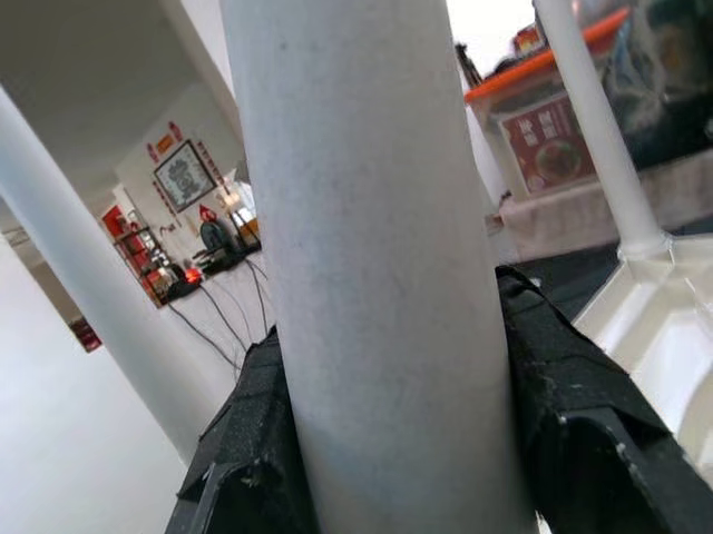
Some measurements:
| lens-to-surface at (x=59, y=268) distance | 256 mm. |
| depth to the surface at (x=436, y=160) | 60 mm. |
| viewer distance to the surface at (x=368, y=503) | 62 mm. |
